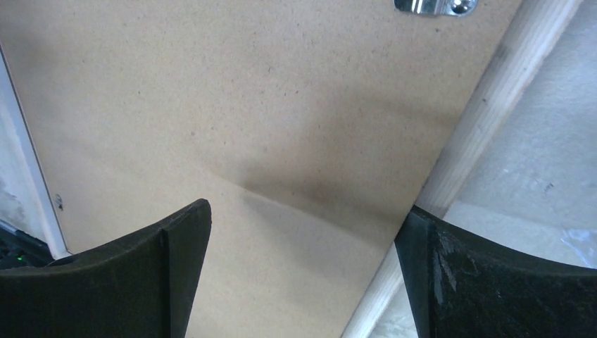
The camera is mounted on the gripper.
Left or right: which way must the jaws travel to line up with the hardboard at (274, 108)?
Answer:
left
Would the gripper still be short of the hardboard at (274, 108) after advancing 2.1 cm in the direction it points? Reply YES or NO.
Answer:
YES
